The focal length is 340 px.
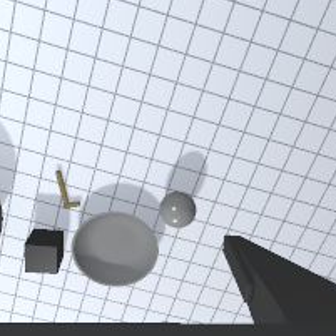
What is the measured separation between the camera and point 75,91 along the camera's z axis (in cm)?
33.7

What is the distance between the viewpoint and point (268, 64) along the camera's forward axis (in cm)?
34.7

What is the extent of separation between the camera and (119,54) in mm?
329

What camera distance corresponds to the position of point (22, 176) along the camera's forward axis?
1.185 feet

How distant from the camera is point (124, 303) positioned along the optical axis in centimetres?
43.0
